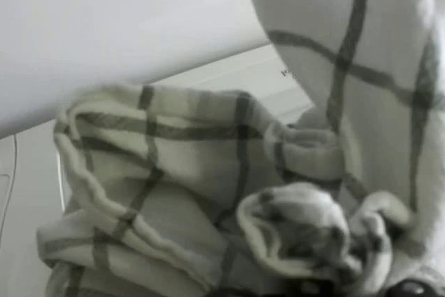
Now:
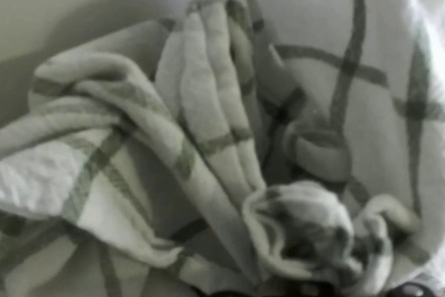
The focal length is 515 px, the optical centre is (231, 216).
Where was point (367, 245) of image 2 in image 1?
moved
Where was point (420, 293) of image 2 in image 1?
on the gripper
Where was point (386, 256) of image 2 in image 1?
moved
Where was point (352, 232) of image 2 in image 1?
moved
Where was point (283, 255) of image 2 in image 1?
moved
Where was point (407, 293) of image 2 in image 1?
on the gripper
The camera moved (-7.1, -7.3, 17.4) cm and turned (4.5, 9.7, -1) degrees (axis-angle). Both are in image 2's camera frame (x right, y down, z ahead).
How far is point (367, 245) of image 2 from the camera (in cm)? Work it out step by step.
In image 1: it moved, so can't triangulate
Depth ~ 13.1 cm
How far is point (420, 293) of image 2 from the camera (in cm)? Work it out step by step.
In image 1: it moves with the camera, so can't triangulate
Depth ~ 12.7 cm
